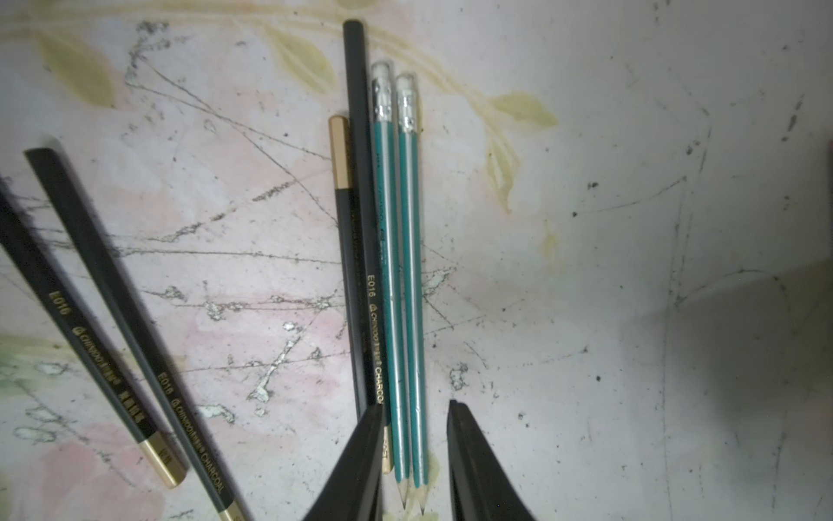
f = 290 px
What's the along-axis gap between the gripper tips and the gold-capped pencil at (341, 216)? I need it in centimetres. 4.6cm
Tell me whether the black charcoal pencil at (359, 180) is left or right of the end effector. left
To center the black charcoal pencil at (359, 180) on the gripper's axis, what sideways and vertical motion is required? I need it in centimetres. left 2.1cm; up 6.1cm
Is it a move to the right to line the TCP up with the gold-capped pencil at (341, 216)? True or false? false
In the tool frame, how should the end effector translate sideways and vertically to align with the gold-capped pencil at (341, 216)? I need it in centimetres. left 2.9cm; up 4.9cm
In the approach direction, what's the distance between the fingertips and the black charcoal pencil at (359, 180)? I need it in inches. 2.0in
